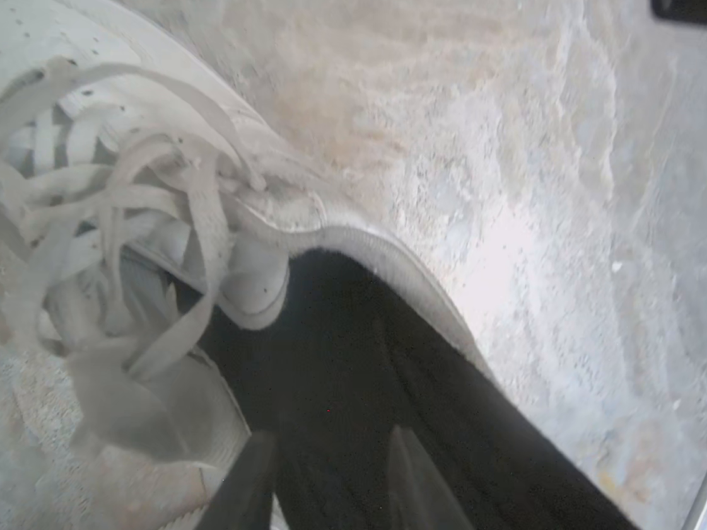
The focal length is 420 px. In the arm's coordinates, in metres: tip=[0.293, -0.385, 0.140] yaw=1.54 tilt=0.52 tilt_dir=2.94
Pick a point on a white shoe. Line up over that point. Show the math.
White shoe: pixel (106, 146)
Where the gripper would land: (311, 320)
Offset right in the image ≈ -0.067 m
Offset up in the image ≈ 0.069 m
Image right, in the arm's axes = (cos(yaw), sin(yaw)) = (cos(1.54), sin(1.54)) = (0.031, 1.000)
Image up, in the arm's axes = (-sin(yaw), cos(yaw)) = (-1.000, 0.031)
Move = offset right × image right + offset up × image up = -0.067 × (0.031, 1.000) + 0.069 × (-1.000, 0.031) = (-0.071, -0.065) m
Goal = tip + move = (0.293, -0.385) + (-0.071, -0.065) = (0.222, -0.450) m
Distance to move = √((-0.071)² + (-0.065)²) = 0.096 m
Lined up before moving (within 0.02 m)? 0.096 ≥ 0.02, so no
